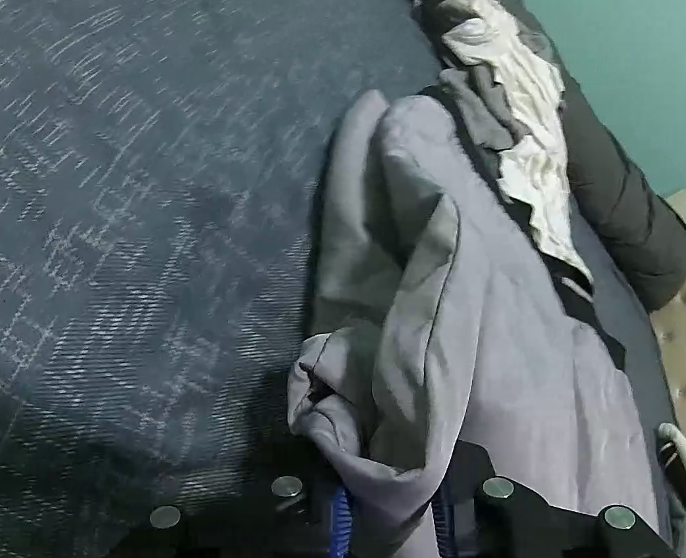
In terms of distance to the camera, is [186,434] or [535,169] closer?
[186,434]

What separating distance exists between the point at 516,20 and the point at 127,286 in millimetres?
755

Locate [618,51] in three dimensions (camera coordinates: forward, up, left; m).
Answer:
(0.827, 0.675, -0.760)

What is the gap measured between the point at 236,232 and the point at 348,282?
0.156ft

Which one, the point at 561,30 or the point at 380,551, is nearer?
the point at 380,551

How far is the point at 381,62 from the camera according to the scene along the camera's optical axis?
33.2 cm

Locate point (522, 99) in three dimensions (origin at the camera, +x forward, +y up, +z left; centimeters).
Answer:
(53.3, 27.9, -26.5)

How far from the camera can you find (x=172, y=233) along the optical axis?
128mm

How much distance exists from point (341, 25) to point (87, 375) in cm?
33.4

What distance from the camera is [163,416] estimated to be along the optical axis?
0.104m

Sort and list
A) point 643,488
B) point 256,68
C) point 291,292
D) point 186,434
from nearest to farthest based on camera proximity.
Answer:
point 186,434 < point 291,292 < point 256,68 < point 643,488

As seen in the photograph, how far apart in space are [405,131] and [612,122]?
1189 millimetres

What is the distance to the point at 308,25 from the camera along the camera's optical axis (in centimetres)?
26.2

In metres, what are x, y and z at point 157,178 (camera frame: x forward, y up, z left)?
(0.130, 0.036, 0.066)

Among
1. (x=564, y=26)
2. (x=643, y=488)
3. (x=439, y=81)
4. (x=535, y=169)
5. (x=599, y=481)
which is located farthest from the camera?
(x=564, y=26)

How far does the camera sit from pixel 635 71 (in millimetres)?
852

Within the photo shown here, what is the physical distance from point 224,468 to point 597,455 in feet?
0.924

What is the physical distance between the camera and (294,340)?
0.149 metres

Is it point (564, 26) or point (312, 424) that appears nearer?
point (312, 424)

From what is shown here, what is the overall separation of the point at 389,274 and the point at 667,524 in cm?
74.7

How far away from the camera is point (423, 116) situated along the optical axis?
0.232m

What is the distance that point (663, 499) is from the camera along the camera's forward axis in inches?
18.75

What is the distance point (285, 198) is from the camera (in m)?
0.173
